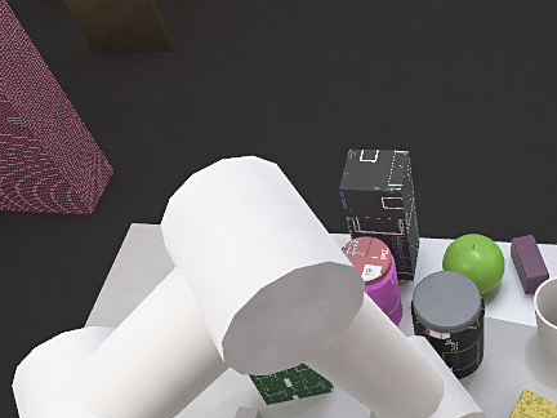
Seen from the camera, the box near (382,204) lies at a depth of 0.81 meters.
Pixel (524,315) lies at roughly 0.85 meters from the camera.
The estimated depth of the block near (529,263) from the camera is 0.85 meters.
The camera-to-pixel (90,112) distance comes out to 2.55 meters.
